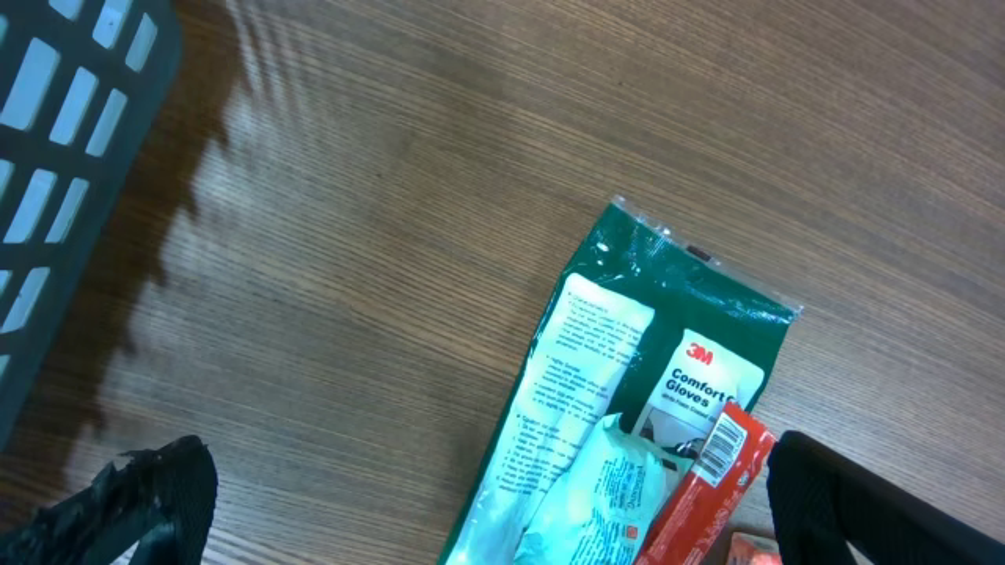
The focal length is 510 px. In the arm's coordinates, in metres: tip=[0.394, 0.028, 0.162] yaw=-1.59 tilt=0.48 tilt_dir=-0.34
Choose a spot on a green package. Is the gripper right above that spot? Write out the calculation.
Green package: at (657, 339)
Spot straight below the gripper: (447, 347)
Gap right in the image ≈ 0.110 m
Gap up in the image ≈ 0.005 m
Image right, in the arm's axes = (cos(yaw), sin(yaw)) = (cos(-1.59), sin(-1.59)) = (-0.019, -1.000)
Image up, in the arm's axes = (-sin(yaw), cos(yaw)) = (1.000, -0.019)
Move = gap right × image right + gap up × image up = 0.110 × (-0.019, -1.000) + 0.005 × (1.000, -0.019) = (0.003, -0.110) m
Target = tip + move = (0.394, 0.028) + (0.003, -0.110) = (0.397, -0.082) m
Length of the move = √(0.003² + (-0.110)²) = 0.110 m
Lined up (within 0.02 m)? 0.110 ≥ 0.02, so no
